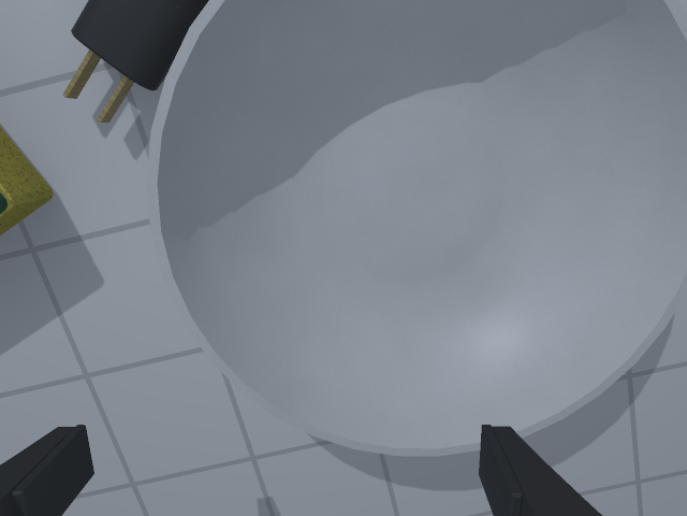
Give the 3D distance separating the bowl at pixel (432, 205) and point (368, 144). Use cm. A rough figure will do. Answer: 3
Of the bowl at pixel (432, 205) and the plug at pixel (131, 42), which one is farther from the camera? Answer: bowl
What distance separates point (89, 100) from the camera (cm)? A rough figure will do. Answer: 17
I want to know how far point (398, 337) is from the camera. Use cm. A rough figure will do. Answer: 18
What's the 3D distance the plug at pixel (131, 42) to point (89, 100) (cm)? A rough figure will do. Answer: 3
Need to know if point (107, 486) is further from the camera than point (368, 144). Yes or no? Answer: Yes.
